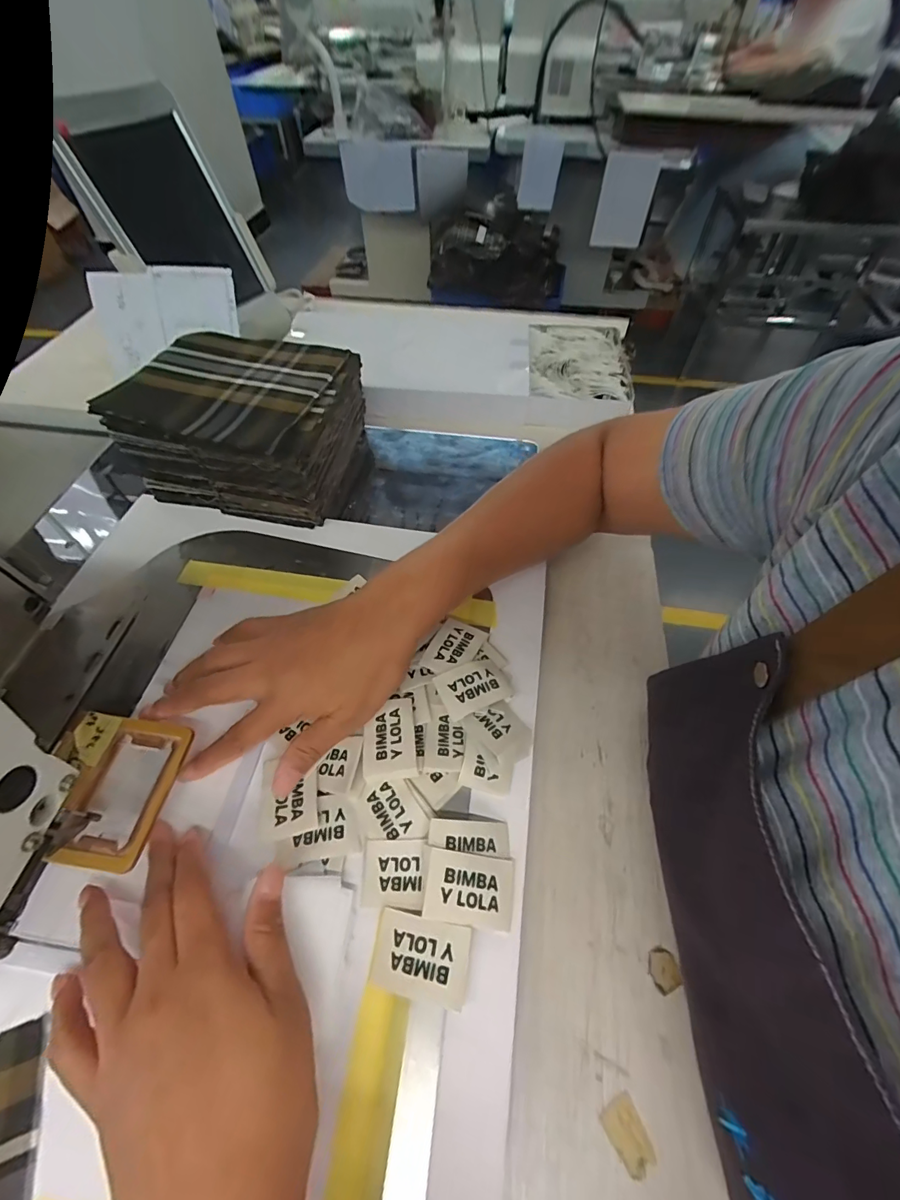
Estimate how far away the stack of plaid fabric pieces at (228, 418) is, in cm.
40.6
